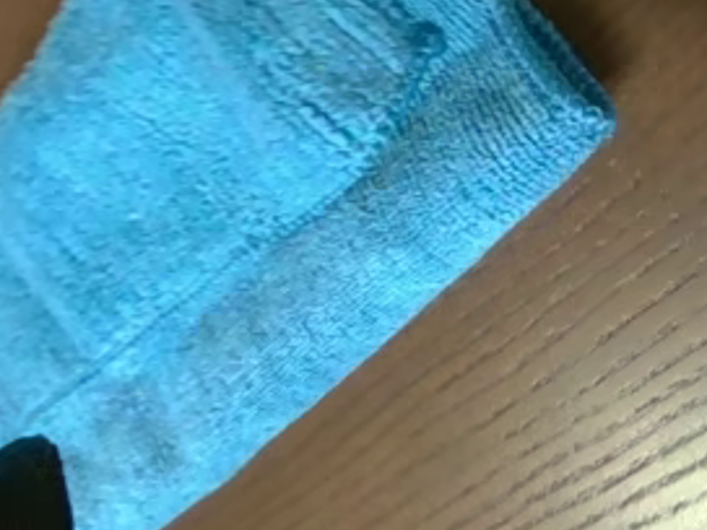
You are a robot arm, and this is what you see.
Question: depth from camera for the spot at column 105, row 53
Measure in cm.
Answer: 18.1 centimeters

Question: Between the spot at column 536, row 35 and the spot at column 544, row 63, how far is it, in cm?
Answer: 1.3 centimeters

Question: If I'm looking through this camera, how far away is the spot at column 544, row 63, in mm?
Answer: 146 millimeters

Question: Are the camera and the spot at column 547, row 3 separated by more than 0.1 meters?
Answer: Yes

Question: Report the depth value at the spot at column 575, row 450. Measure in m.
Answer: 0.182 meters

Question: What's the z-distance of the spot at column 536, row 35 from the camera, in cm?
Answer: 15.5 centimeters

